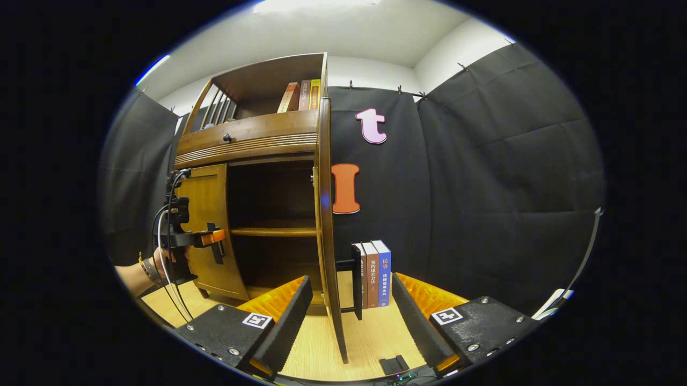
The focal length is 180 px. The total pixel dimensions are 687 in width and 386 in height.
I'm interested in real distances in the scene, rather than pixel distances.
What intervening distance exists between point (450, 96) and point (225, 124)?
1.272m

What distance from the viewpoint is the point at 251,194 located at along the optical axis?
770 mm

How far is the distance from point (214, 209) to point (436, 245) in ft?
3.913

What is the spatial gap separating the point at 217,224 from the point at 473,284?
1214 millimetres

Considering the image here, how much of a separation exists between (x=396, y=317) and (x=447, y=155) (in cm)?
102.4

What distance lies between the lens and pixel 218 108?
0.631 metres

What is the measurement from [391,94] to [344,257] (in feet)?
4.499

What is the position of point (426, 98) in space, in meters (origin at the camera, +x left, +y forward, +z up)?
(-0.648, 1.028, 0.886)

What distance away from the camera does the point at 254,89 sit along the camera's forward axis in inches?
27.19

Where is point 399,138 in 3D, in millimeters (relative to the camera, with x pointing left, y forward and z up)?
(-359, 1041, 442)

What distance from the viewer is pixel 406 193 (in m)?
1.024

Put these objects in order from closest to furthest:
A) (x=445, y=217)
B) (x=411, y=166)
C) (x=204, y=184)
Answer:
(x=204, y=184) < (x=445, y=217) < (x=411, y=166)

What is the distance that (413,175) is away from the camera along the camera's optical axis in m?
1.032

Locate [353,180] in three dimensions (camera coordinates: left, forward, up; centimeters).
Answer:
(-5.2, 98.0, 10.6)

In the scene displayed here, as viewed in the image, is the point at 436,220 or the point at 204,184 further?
the point at 436,220

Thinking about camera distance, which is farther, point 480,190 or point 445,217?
point 445,217

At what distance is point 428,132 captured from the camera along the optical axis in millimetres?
1059

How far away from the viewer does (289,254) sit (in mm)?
798

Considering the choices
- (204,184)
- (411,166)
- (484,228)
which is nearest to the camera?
(204,184)

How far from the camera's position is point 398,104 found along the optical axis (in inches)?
42.34

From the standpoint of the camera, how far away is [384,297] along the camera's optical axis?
52.5cm

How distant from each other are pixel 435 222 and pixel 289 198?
2.968 ft

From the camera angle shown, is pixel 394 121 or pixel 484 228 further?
pixel 394 121
